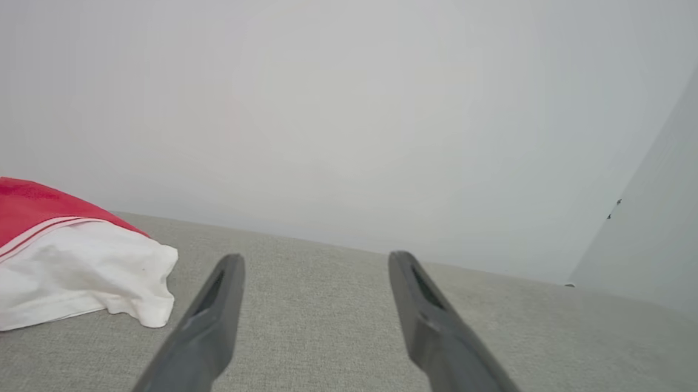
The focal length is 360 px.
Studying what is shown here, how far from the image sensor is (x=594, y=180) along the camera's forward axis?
75.2 cm

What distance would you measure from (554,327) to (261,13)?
537 millimetres

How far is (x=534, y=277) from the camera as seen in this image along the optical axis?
81.3cm

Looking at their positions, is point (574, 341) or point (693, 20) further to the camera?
point (693, 20)

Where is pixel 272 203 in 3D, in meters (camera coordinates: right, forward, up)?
(-0.133, 0.618, -0.012)

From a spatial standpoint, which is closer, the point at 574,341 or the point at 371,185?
the point at 574,341

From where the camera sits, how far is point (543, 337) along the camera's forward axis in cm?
38.6

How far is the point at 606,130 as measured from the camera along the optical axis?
71.6 cm

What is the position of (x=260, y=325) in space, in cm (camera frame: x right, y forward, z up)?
(-7.6, 30.4, -11.2)

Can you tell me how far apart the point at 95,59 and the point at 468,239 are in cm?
69.9

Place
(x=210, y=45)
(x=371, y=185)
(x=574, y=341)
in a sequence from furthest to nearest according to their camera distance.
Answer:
(x=371, y=185)
(x=210, y=45)
(x=574, y=341)

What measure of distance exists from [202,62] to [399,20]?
0.295m

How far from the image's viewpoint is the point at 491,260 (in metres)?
0.770

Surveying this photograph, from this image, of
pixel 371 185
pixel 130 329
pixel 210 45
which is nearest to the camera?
pixel 130 329

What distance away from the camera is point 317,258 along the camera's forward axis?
0.428 meters

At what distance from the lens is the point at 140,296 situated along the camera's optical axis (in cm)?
27.4

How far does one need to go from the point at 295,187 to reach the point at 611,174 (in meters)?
0.623

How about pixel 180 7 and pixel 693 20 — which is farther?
pixel 693 20

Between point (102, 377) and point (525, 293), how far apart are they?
1.506 ft

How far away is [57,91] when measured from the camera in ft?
1.595

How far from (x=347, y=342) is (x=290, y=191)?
0.349m

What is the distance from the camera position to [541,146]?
0.696 metres

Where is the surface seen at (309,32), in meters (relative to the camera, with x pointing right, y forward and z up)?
(-0.057, 0.530, 0.236)
